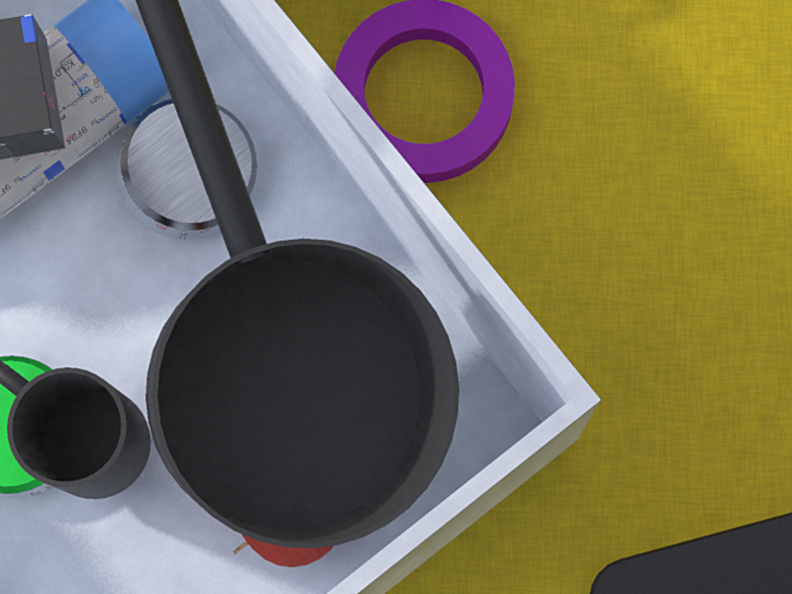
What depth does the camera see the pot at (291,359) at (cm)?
roughly 134 centimeters
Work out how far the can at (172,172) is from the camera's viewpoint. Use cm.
roughly 140 centimeters
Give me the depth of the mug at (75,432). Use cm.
roughly 137 centimeters
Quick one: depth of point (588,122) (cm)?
roughly 146 centimeters
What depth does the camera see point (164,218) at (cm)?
roughly 140 centimeters
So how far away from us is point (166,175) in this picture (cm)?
roughly 140 centimeters
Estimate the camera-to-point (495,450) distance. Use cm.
roughly 141 centimeters
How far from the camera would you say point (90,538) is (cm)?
roughly 140 centimeters
